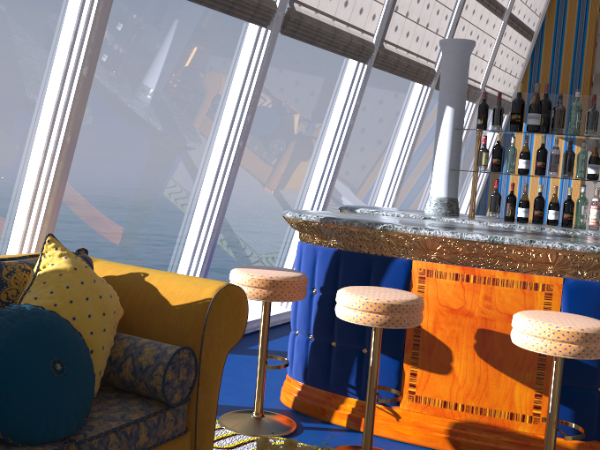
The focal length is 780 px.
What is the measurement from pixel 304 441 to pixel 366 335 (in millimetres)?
604

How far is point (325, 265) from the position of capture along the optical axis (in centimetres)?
411

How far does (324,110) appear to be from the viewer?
91.7 ft

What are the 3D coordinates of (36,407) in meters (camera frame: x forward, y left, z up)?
(2.30, 0.78, -0.54)

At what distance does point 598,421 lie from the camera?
3.65 metres

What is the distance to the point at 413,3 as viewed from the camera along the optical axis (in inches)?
259

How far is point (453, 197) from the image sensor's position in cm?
508

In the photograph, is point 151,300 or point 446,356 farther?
point 446,356

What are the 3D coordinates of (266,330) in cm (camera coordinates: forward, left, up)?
(391, 17, -52)

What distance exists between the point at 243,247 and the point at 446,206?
22.7 metres

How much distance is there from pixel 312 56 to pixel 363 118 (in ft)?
10.2

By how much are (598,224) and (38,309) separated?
3470 mm

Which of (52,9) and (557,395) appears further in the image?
(52,9)

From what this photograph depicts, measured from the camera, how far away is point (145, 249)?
25537 millimetres

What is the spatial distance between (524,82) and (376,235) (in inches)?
273

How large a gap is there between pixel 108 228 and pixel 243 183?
4.96 meters

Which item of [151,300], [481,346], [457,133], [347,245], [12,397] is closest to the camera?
[12,397]

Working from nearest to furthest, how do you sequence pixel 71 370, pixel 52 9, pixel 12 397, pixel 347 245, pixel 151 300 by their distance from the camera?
pixel 12 397, pixel 71 370, pixel 151 300, pixel 347 245, pixel 52 9

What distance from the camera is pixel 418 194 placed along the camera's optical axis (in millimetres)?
31155

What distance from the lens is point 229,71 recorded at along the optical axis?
85.7 ft

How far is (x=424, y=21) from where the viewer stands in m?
6.91

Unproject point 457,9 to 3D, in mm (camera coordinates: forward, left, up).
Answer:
(7399, -1491, 2046)
